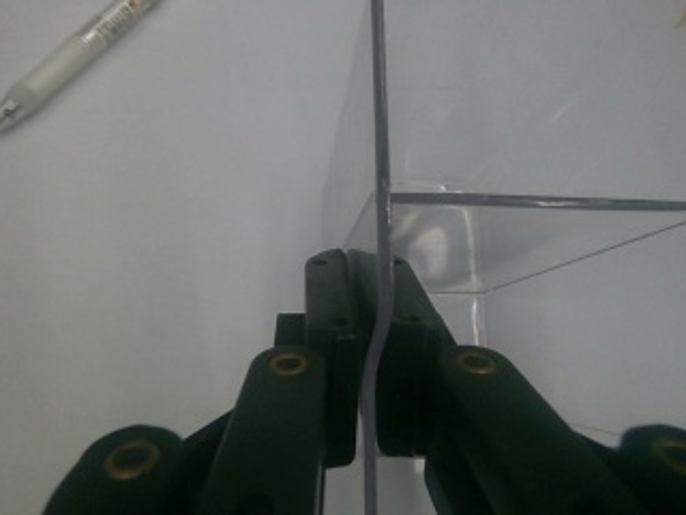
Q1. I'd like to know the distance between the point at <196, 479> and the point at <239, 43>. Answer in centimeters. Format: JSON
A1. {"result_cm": 21.1}

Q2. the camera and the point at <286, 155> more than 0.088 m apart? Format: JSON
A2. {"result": true}

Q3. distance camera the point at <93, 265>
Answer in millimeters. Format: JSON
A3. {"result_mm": 178}

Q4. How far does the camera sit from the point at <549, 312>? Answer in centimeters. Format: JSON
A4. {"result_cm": 23.0}

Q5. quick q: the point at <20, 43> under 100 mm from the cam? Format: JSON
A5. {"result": false}

